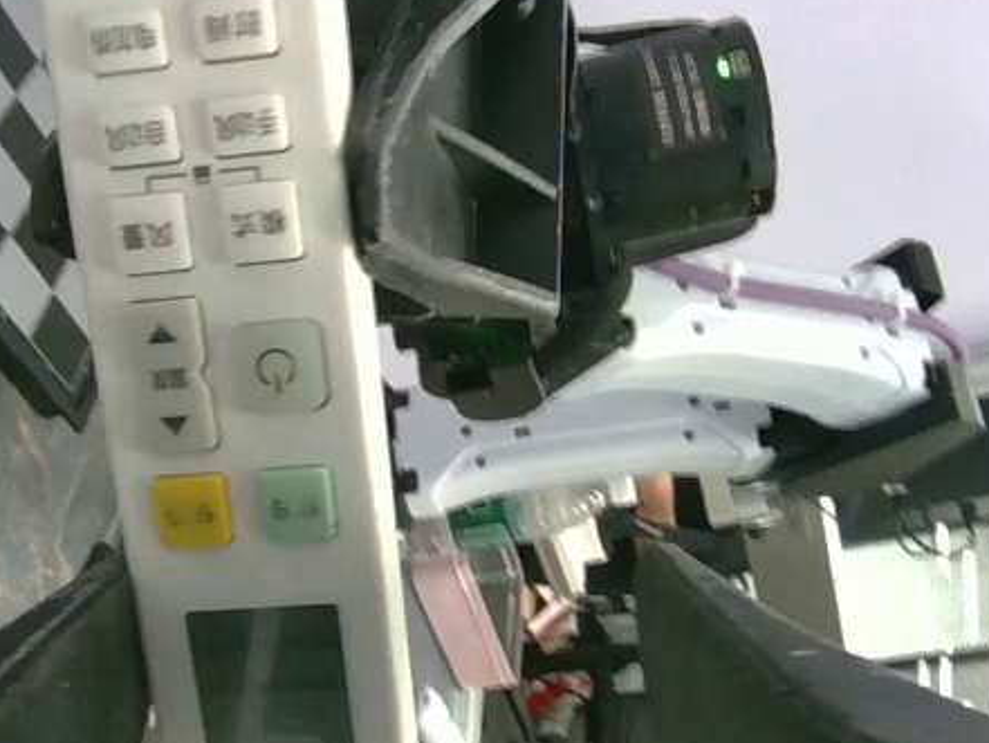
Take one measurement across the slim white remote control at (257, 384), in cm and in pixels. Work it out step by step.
Physical size ≈ 3.6 cm
Opposite edges: (101, 402), (377, 371)
Size in pixels = √((377 - 101)² + (402 - 371)²) = 278 px
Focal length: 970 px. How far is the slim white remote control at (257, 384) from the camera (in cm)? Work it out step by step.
Depth = focal length × physical size / size in pixels = 970 × 3.6 / 278 = 12.6 cm
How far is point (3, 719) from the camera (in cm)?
8.8
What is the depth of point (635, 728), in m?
4.168
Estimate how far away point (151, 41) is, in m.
0.115
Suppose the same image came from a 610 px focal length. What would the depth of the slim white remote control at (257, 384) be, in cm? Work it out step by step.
Depth = focal length × physical size / size in pixels = 610 × 3.6 / 278 = 7.9 cm
